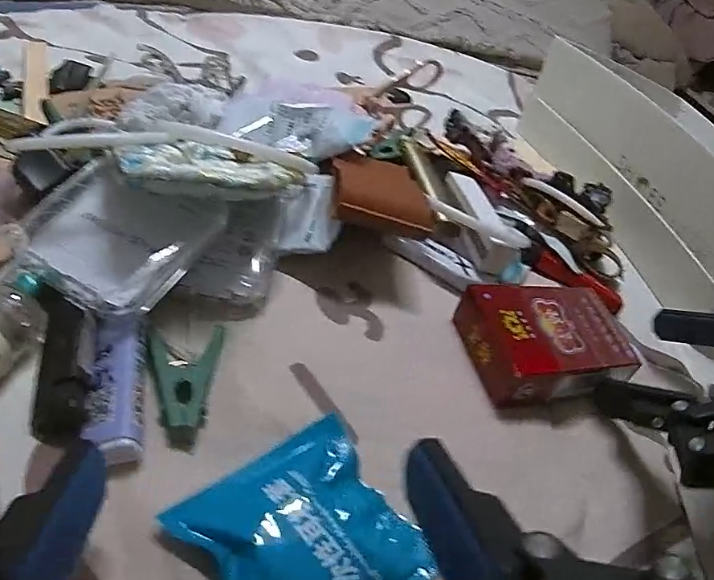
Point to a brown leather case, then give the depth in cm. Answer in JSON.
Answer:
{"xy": [381, 198], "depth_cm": 22.1}

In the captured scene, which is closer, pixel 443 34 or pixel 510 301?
pixel 510 301

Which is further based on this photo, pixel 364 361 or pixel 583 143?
pixel 583 143

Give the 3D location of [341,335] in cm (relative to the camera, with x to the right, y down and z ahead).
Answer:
(-0.6, 1.9, 20.6)

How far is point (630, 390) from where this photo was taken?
7.95 inches

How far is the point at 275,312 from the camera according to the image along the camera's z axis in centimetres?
20.4

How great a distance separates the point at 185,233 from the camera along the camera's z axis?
0.615 feet

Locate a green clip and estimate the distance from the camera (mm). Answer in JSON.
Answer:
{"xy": [186, 378], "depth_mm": 161}

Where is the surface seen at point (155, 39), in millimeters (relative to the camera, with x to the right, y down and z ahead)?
(-184, -250, 411)

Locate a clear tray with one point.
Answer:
(128, 242)

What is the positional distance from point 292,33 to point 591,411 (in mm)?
450

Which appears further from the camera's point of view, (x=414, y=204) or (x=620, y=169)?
(x=620, y=169)

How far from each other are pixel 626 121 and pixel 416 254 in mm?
272

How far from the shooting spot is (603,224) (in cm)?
29.6

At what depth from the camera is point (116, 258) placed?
0.569 feet

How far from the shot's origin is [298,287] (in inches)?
8.66

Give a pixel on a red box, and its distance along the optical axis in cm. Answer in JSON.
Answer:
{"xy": [546, 342], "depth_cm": 21.1}

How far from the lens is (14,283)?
15.7cm

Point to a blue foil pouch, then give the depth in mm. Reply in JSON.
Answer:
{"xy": [305, 551], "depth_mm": 122}

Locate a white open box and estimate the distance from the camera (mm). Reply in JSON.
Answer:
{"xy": [658, 161], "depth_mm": 344}

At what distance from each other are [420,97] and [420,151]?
0.19 m

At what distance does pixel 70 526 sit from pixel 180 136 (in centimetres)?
16.5

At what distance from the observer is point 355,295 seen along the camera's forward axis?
0.23 meters
